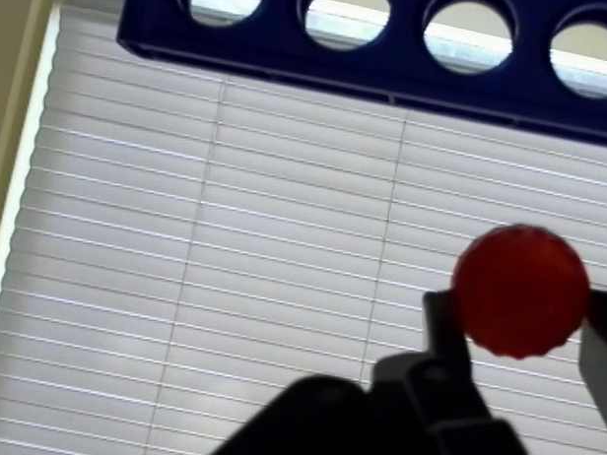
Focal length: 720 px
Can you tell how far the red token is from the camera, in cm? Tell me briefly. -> About 15.6 centimetres from the camera.
